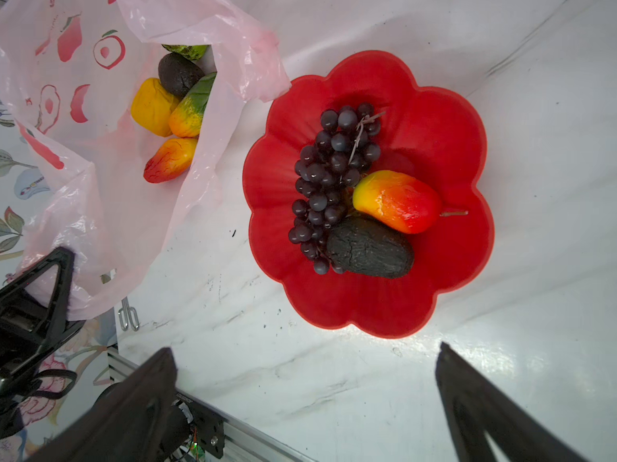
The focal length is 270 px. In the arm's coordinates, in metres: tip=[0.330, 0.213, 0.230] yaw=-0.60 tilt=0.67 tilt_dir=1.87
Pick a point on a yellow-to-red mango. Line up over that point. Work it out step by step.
Yellow-to-red mango: at (391, 196)
Going straight down, the gripper lands at: (398, 258)
Gap right in the image ≈ -0.007 m
Gap up in the image ≈ 0.052 m
Image right, in the arm's axes = (cos(yaw), sin(yaw)) = (cos(-0.60), sin(-0.60)) = (0.825, -0.565)
Image up, in the arm's axes = (-sin(yaw), cos(yaw)) = (0.565, 0.825)
Move = gap right × image right + gap up × image up = -0.007 × (0.825, -0.565) + 0.052 × (0.565, 0.825) = (0.024, 0.047) m
Target = tip + move = (0.330, 0.213) + (0.024, 0.047) = (0.354, 0.260) m
Length of the move = √(0.024² + 0.047²) = 0.053 m
Lined up before the move (within 0.02 m)? 0.053 ≥ 0.02, so no
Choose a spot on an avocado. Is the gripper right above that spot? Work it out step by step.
Avocado: at (367, 247)
Going straight down, the gripper lands at: (398, 258)
Gap right in the image ≈ -0.028 m
Gap up in the image ≈ 0.007 m
Image right, in the arm's axes = (cos(yaw), sin(yaw)) = (cos(-0.60), sin(-0.60)) = (0.825, -0.565)
Image up, in the arm's axes = (-sin(yaw), cos(yaw)) = (0.565, 0.825)
Move = gap right × image right + gap up × image up = -0.028 × (0.825, -0.565) + 0.007 × (0.565, 0.825) = (-0.019, 0.022) m
Target = tip + move = (0.330, 0.213) + (-0.019, 0.022) = (0.311, 0.235) m
Length of the move = √((-0.019)² + 0.022²) = 0.029 m
Lined up (within 0.02 m)? 0.029 ≥ 0.02, so no
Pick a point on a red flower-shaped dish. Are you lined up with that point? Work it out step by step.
Red flower-shaped dish: at (430, 140)
Going straight down, the gripper lands at: (398, 258)
Gap right in the image ≈ 0.021 m
Gap up in the image ≈ 0.099 m
Image right, in the arm's axes = (cos(yaw), sin(yaw)) = (cos(-0.60), sin(-0.60)) = (0.825, -0.565)
Image up, in the arm's axes = (-sin(yaw), cos(yaw)) = (0.565, 0.825)
Move = gap right × image right + gap up × image up = 0.021 × (0.825, -0.565) + 0.099 × (0.565, 0.825) = (0.073, 0.070) m
Target = tip + move = (0.330, 0.213) + (0.073, 0.070) = (0.403, 0.283) m
Length of the move = √(0.073² + 0.070²) = 0.101 m
Lined up (within 0.02 m)? 0.101 ≥ 0.02, so no
